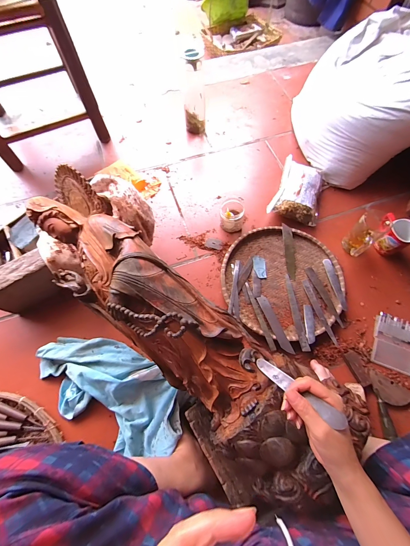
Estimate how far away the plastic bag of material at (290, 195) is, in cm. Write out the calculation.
Edges: (309, 165), (292, 219)
True size across the line of sight: about 18.5 cm
Size in the image = sqrt((309 - 292)^2 + (219 - 165)^2) = 57 px
Focal length: about 250 px
Distance = focal length * true size / size in the image = 250 * 18.5 / 57 = 81.1 cm
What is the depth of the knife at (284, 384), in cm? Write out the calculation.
Edges: (256, 364), (348, 428)
True size across the line of sight: about 15.8 cm
Size in the image = sqrt((348 - 256)^2 + (428 - 364)^2) = 112 px
Distance = focal length * true size / size in the image = 250 * 15.8 / 112 = 35.3 cm
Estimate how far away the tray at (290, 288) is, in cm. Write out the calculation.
Edges: (221, 288), (345, 288)
True size across the line of sight: about 35.0 cm
Size in the image = 345 - 221 = 124 px
Distance = focal length * true size / size in the image = 250 * 35.0 / 124 = 70.6 cm
